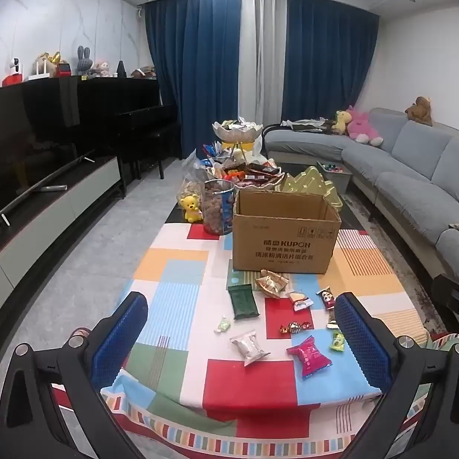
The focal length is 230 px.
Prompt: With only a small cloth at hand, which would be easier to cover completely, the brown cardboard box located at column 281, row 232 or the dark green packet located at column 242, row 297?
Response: the dark green packet

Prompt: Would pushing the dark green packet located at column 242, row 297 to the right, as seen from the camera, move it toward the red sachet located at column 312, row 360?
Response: yes

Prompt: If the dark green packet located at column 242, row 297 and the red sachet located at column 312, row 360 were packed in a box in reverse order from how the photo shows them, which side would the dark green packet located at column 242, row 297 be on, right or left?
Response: right

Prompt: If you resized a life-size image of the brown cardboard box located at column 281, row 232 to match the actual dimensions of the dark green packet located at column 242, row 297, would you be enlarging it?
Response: no

